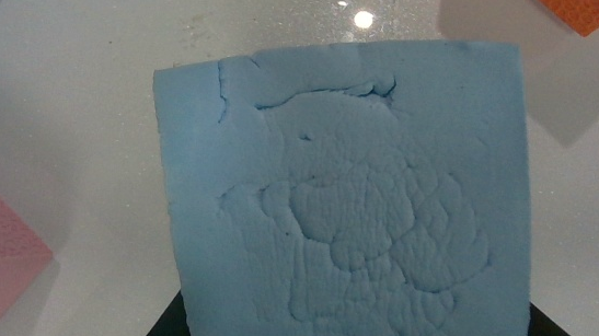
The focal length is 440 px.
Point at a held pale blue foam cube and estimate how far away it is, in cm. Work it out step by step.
Position in the image: (350, 217)
Opposite edges: (171, 225), (530, 214)
Size in pixels = sqrt((530 - 171)**2 + (225 - 214)**2) = 359 px
Actual size ~ 5.5 cm
Distance from the camera = focal length * actual size / size in pixels = 440 * 5.5 / 359 = 6.7 cm
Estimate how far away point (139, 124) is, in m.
0.159
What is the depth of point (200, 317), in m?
0.066
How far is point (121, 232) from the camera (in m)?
0.152
